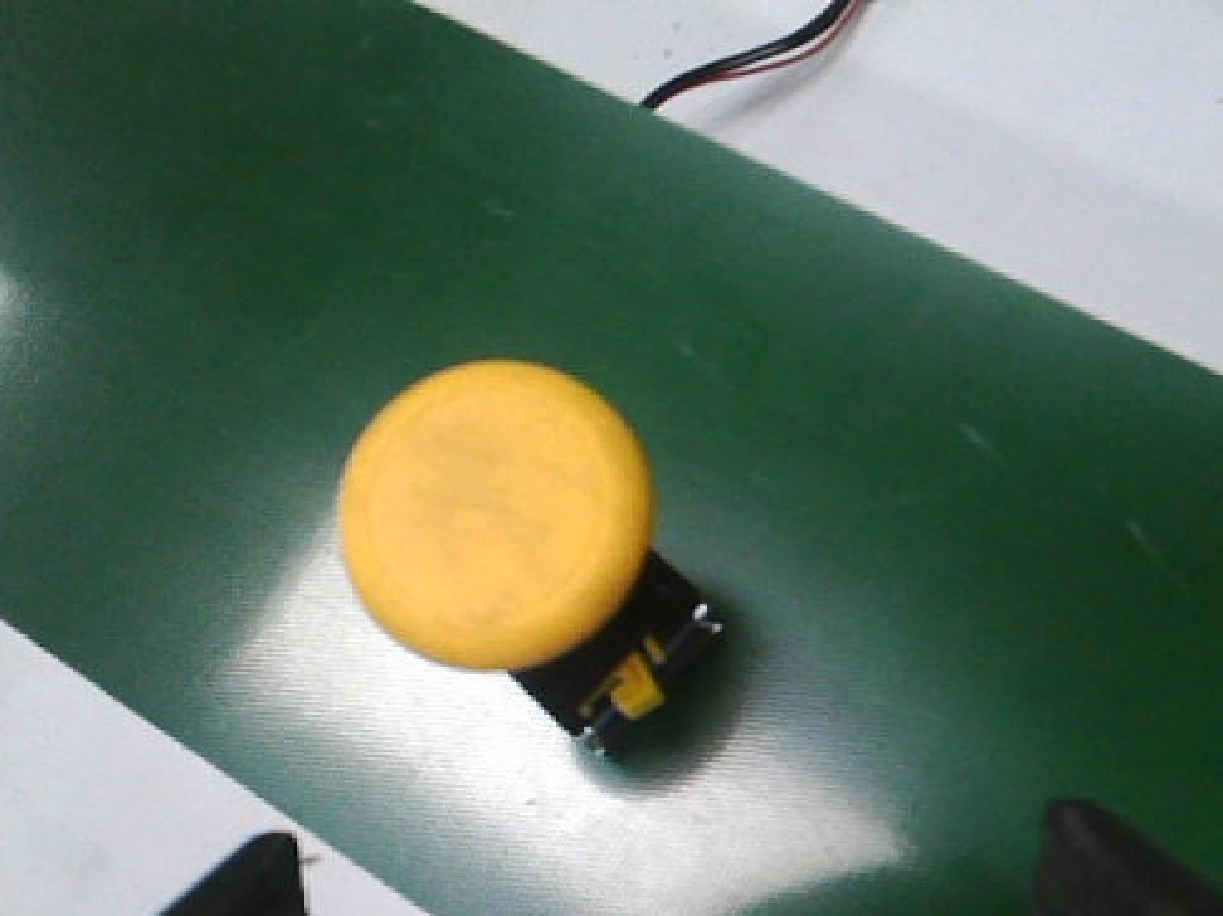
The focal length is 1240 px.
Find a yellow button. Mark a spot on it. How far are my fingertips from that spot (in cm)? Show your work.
Where the fingertips would meet: pixel (691, 915), depth ≈ 11.7 cm
Yellow button: pixel (494, 517), depth ≈ 14.0 cm
Forward = object depth − fingertip depth = 14.0 − 11.7 = 2.3 cm
Right of the fingertips ≈ -2.2 cm
Down from the fingertips ≈ -3.8 cm
Distance = √(forward² + right² + down²) = √(2.3² + (-2.2)² + (-3.8)²) = 5.0 cm
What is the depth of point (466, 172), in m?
0.238
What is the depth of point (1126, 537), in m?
0.206
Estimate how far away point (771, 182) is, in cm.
23.0
